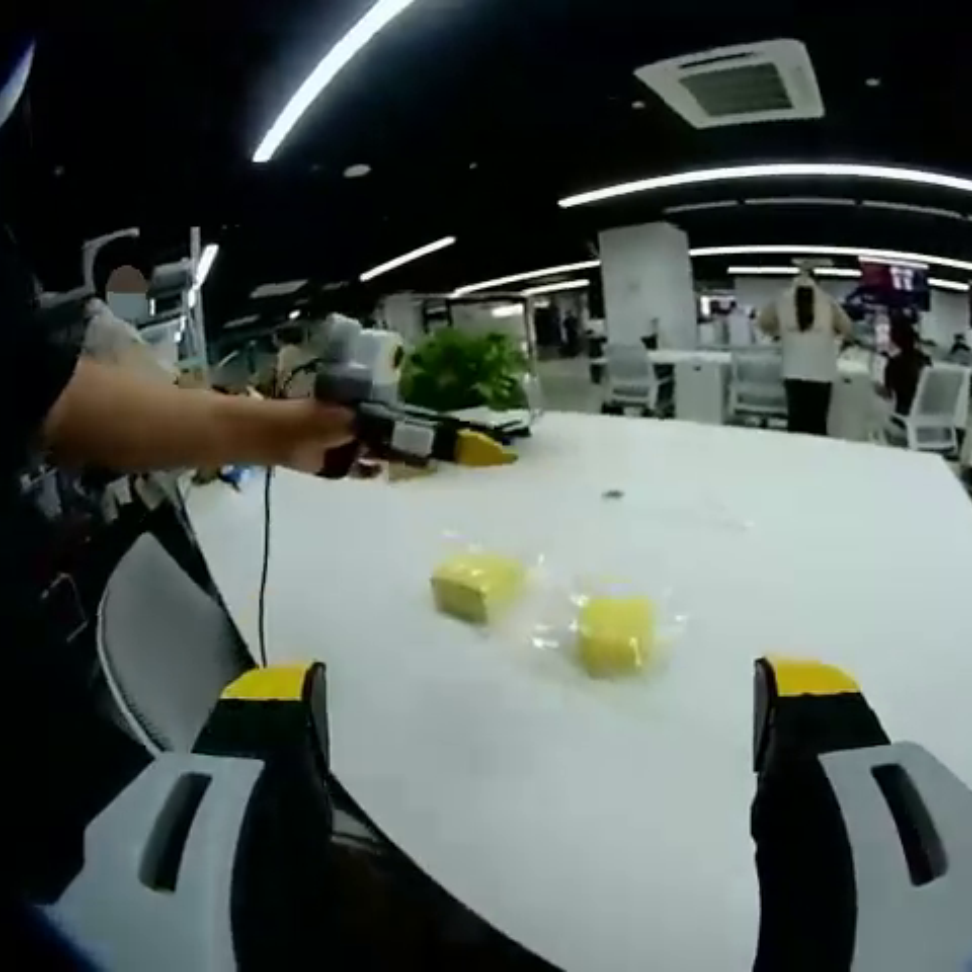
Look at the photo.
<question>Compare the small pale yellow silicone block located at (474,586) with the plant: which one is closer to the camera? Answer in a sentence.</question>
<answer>The small pale yellow silicone block located at (474,586) and the plant differ in depth, and the closer of them is the small pale yellow silicone block.</answer>
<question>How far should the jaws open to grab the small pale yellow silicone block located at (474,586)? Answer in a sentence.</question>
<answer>A gripper closing on the small pale yellow silicone block located at (474,586) needs an opening of about 9.7 cm.</answer>
